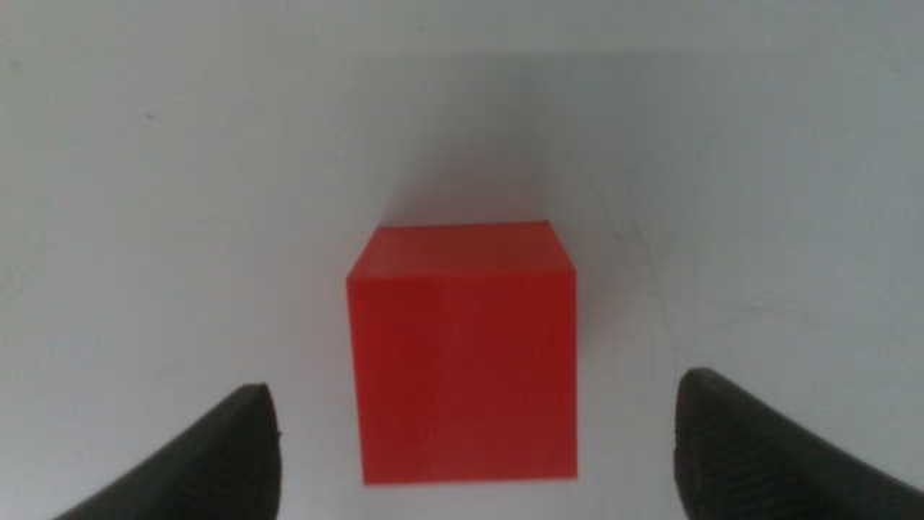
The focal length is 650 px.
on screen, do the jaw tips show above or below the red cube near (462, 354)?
Below.
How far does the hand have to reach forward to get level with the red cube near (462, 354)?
1.0 inches.
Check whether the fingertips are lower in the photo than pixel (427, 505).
No.
